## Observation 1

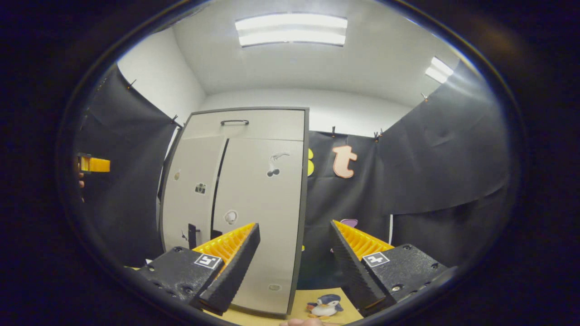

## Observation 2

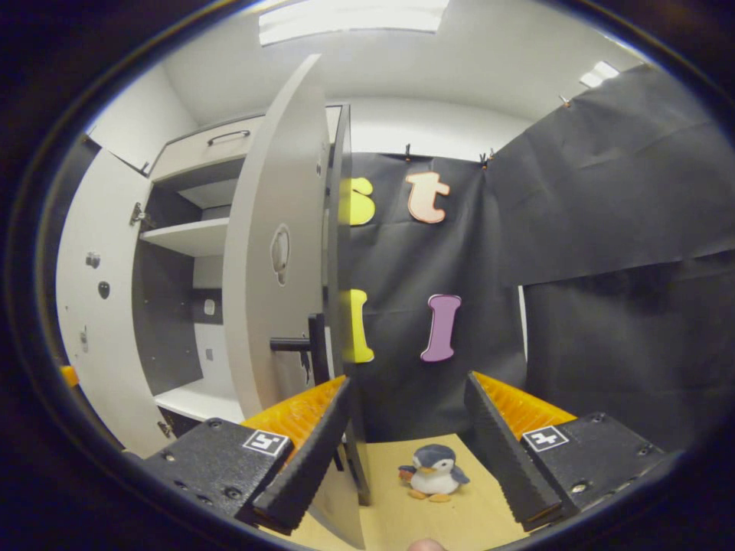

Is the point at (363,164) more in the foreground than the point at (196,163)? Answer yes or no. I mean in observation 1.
No.
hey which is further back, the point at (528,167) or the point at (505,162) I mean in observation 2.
The point at (505,162).
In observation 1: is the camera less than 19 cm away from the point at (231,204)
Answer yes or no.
No.
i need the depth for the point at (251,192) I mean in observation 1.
Approximately 42.9 cm.
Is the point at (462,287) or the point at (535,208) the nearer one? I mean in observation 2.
The point at (535,208).
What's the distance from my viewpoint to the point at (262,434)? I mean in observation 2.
Approximately 7.0 cm.
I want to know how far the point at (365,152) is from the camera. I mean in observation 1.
Approximately 100.4 cm.
